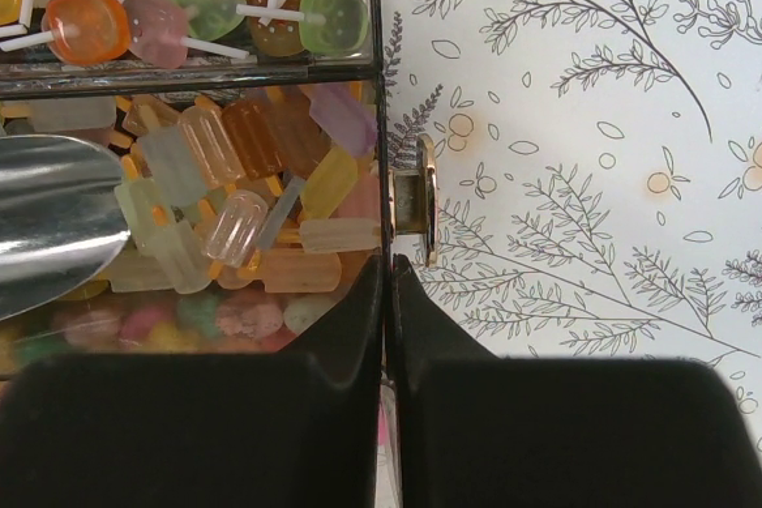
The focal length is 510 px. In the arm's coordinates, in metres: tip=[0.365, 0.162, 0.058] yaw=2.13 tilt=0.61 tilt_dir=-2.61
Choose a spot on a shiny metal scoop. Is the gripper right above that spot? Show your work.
Shiny metal scoop: pixel (48, 220)
Spot straight below the gripper: (388, 248)
Offset right in the picture ≈ -0.103 m
Offset up in the picture ≈ 0.011 m
Picture right, in the arm's axes = (cos(yaw), sin(yaw)) = (cos(2.13), sin(2.13)) = (-0.531, 0.848)
Picture up, in the arm's axes = (-sin(yaw), cos(yaw)) = (-0.848, -0.531)
Move = offset right * picture right + offset up * picture up = -0.103 * (-0.531, 0.848) + 0.011 * (-0.848, -0.531) = (0.045, -0.093) m
Goal = tip + move = (0.365, 0.162) + (0.045, -0.093) = (0.410, 0.069) m
Length of the move = sqrt(0.045^2 + (-0.093)^2) = 0.103 m
Lined up (within 0.02 m)? 0.103 >= 0.02, so no
